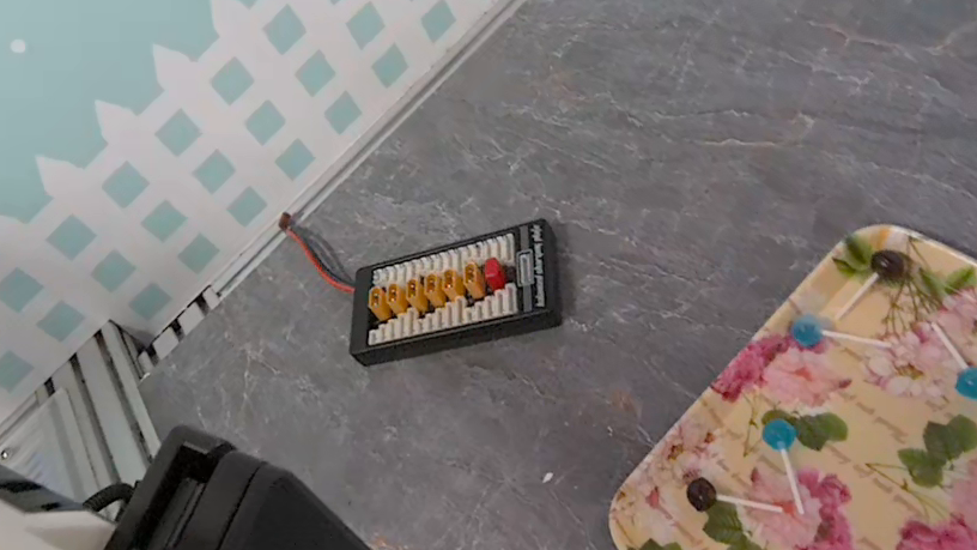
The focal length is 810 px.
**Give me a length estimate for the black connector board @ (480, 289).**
14.4 centimetres

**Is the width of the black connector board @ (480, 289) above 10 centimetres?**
nope

